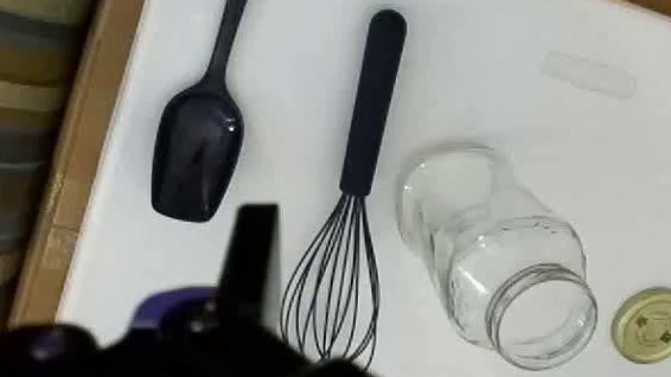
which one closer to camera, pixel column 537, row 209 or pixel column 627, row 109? Pixel column 537, row 209
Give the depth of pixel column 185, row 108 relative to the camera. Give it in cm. 54.9 cm
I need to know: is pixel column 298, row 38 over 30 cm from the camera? Yes
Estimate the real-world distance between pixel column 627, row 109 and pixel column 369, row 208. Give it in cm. 20.0 cm
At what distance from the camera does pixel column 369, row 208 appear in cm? 62.1 cm
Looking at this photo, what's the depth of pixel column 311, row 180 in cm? 60.4 cm
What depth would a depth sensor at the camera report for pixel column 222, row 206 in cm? 60.3 cm
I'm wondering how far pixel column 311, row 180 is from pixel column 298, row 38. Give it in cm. 10.2 cm
